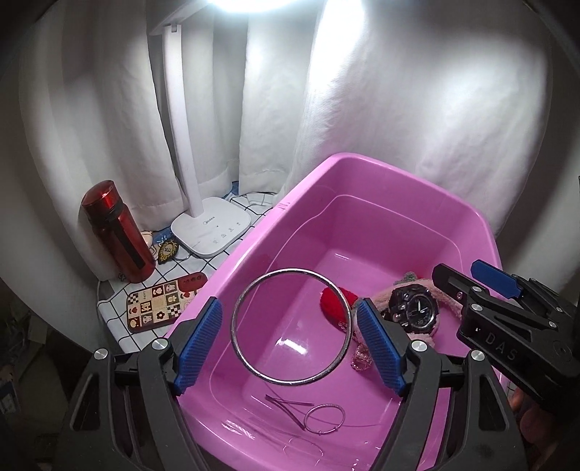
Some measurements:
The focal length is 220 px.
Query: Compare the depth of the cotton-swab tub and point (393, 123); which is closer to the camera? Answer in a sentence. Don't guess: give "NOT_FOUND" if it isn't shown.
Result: NOT_FOUND
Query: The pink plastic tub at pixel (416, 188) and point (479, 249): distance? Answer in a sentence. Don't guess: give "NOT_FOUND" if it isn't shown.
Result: Going straight from the pink plastic tub at pixel (416, 188) to point (479, 249) covers 124 mm.
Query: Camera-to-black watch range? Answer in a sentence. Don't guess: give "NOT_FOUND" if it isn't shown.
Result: The z-distance from the camera to the black watch is 198 mm.
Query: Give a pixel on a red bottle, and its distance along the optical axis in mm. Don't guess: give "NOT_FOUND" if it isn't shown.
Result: (116, 232), 258 mm
